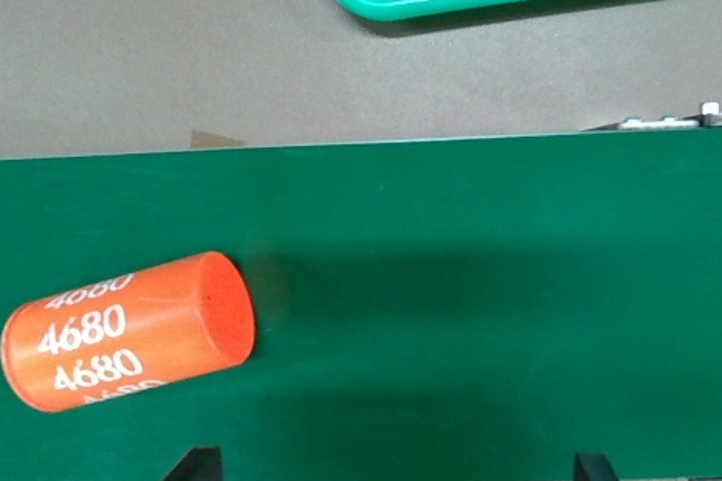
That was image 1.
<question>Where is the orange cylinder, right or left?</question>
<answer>left</answer>
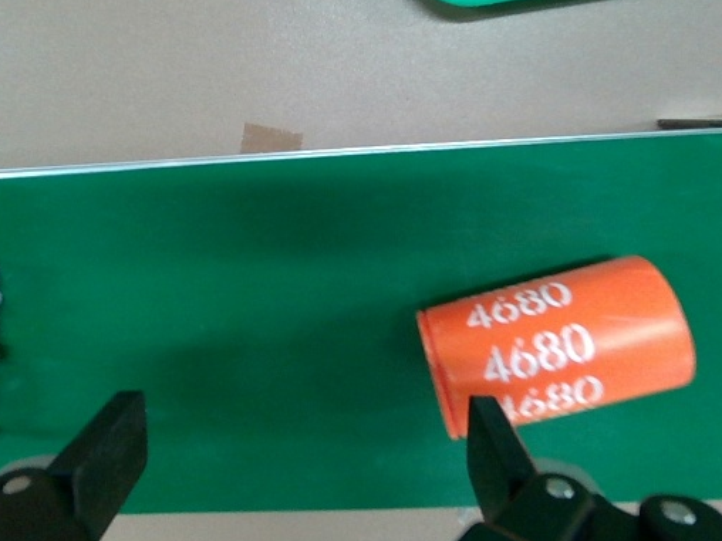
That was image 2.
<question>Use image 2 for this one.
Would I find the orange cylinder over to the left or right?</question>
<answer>right</answer>
